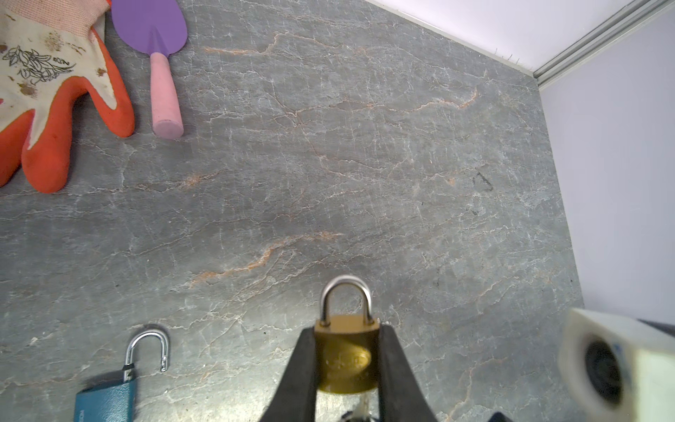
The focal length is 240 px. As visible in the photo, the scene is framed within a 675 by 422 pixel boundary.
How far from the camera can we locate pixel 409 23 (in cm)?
46.2

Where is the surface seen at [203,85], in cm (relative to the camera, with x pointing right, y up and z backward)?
(-17.3, 14.3, -29.5)

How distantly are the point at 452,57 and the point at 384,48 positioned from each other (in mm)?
164

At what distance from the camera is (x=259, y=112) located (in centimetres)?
31.3

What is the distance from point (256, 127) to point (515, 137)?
0.516m

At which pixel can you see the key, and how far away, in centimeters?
[363, 403], 6.0 centimeters

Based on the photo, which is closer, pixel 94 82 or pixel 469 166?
pixel 94 82

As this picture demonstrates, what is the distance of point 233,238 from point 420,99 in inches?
14.73

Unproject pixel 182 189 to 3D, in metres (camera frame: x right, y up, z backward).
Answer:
(-0.176, 0.019, -0.262)

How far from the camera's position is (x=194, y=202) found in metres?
0.263

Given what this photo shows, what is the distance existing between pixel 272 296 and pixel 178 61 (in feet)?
0.952

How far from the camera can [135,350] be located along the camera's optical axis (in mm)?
219

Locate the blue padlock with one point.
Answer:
(105, 396)

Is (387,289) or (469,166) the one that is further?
(469,166)

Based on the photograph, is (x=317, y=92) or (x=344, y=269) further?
(x=317, y=92)

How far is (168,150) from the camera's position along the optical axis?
0.266 meters

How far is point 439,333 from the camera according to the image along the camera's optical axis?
33.2cm

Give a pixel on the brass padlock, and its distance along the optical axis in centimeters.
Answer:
(345, 359), 7.7 centimeters

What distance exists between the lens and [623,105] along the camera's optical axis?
0.470m

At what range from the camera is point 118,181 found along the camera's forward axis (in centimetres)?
24.3
